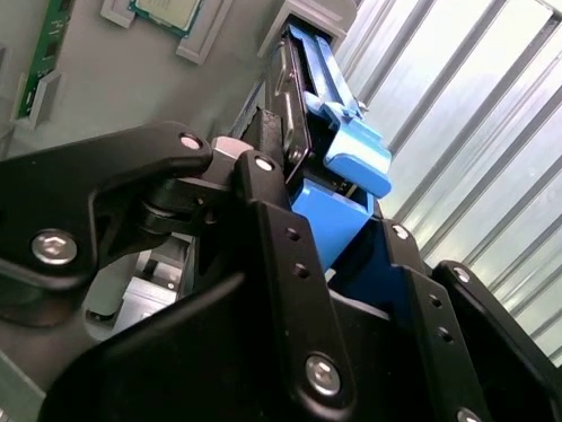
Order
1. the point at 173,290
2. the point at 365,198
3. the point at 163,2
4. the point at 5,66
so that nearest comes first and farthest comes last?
1. the point at 365,198
2. the point at 163,2
3. the point at 5,66
4. the point at 173,290

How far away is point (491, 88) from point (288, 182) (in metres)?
0.238

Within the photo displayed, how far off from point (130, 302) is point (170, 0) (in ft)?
0.775

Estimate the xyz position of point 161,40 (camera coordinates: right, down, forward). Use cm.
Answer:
(-7.4, -10.6, 26.9)

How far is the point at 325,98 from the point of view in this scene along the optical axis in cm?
16.2

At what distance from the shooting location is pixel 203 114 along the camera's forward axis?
0.296 meters

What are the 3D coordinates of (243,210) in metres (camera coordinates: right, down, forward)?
(-0.008, 0.000, 0.098)

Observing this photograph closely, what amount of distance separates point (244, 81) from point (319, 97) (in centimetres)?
13.6

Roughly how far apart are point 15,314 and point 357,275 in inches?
3.28

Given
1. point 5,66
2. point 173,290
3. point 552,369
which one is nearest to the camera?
point 552,369

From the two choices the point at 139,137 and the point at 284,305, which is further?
the point at 139,137

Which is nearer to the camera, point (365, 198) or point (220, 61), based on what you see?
point (365, 198)

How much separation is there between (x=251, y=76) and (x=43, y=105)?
0.133 metres

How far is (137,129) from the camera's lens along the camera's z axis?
0.103 m

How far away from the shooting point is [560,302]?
41.4 centimetres

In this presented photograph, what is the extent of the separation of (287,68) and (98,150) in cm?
11.8

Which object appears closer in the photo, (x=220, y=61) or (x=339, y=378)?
(x=339, y=378)

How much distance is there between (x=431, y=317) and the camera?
91 mm

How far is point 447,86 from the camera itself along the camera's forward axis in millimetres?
300

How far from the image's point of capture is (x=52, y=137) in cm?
30.2

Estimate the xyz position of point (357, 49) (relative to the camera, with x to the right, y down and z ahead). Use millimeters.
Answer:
(49, -105, 284)

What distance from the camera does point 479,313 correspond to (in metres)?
0.109

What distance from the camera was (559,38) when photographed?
0.285m
